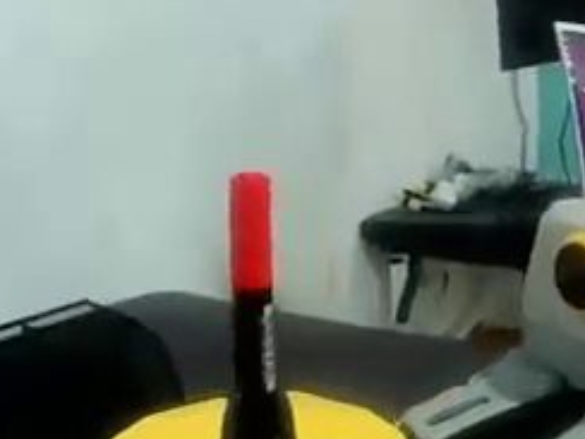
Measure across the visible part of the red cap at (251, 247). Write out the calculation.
Actual size ~ 2.6 cm
Opposite edges: (251, 173), (251, 289)
Size in pixels = 289 - 173 = 116 px
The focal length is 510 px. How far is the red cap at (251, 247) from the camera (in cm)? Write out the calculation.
Depth = focal length * actual size / size in pixels = 510 * 2.6 / 116 = 11.4 cm
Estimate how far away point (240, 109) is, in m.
0.999
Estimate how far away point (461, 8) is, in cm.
193.1
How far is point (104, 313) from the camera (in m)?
0.455
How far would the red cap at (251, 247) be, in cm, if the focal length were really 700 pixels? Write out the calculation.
Depth = focal length * actual size / size in pixels = 700 * 2.6 / 116 = 15.7 cm
